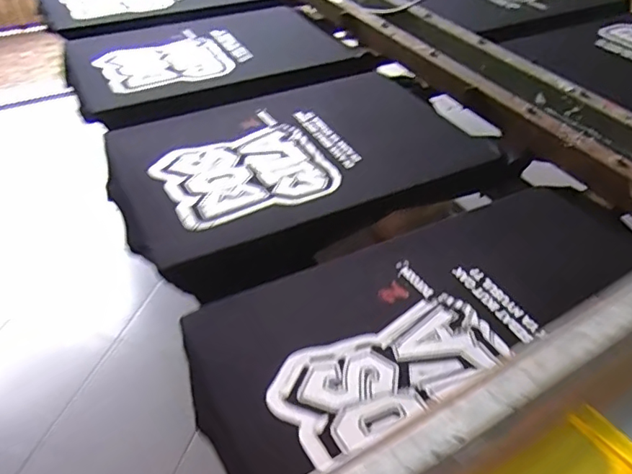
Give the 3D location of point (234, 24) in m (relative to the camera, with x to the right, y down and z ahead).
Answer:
(-0.214, -0.558, 1.426)

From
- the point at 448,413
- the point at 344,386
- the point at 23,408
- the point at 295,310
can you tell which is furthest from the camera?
the point at 23,408

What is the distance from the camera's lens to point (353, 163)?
0.919m

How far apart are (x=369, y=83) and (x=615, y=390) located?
0.853m

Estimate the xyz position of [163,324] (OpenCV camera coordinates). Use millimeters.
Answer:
(-527, 302, 1872)

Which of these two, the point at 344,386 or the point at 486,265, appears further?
the point at 486,265

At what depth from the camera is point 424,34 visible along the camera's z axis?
1281 millimetres

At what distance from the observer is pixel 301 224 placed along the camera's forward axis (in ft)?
2.655

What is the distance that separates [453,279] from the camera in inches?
27.88

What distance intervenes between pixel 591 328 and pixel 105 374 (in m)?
1.650

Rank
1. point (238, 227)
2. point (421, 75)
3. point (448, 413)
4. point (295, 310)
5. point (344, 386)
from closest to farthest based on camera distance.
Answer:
1. point (448, 413)
2. point (344, 386)
3. point (295, 310)
4. point (238, 227)
5. point (421, 75)

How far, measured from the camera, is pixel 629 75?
1.193m

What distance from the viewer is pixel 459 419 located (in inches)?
17.61

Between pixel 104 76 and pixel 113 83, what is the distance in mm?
51

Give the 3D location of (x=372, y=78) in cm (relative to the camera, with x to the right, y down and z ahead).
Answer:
(12.6, -34.9, 119.6)

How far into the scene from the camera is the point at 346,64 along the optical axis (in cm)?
122.2

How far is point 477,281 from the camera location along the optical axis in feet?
2.317

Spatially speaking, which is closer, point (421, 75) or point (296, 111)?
point (296, 111)

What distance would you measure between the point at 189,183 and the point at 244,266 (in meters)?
0.180

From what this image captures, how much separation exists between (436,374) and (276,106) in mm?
644

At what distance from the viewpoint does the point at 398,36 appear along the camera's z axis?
1.214m

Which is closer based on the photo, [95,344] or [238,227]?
[238,227]

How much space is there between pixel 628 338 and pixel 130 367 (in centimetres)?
164.9
